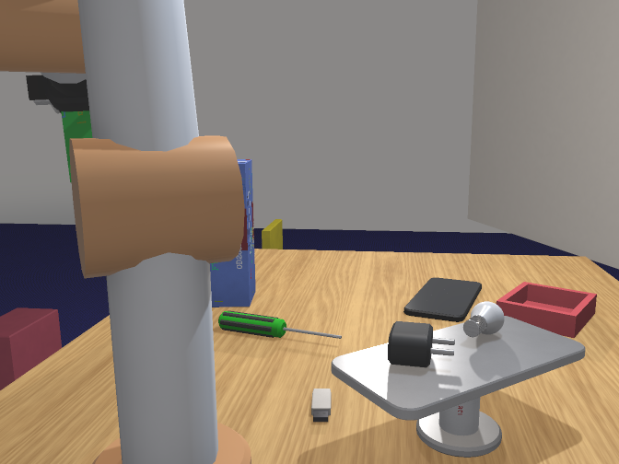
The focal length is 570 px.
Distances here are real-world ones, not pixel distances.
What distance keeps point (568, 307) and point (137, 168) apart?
1.947ft

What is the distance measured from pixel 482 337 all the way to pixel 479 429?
0.228ft

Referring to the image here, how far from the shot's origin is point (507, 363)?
1.315 ft

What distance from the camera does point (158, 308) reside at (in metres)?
0.306

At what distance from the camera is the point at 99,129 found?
0.302 metres

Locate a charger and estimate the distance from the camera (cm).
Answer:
(414, 344), 38.8 cm

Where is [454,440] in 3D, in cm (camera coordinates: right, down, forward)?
(10.5, 15.1, 41.1)

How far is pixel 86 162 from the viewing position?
28.0cm

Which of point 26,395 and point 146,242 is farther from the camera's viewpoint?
point 26,395

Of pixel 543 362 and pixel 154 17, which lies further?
pixel 543 362

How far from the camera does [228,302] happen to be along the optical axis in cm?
73.1

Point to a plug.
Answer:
(321, 405)

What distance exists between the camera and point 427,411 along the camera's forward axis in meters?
0.345

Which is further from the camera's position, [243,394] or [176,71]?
[243,394]

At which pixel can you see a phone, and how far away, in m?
[444, 299], 0.724 m

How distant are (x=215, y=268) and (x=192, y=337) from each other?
408 mm

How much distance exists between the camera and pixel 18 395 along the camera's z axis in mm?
510

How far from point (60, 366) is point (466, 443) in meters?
0.390

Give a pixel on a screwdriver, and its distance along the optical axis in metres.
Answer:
(260, 325), 0.626 metres

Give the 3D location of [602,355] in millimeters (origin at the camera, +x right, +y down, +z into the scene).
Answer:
(297, 126, 568)

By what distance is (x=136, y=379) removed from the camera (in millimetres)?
315
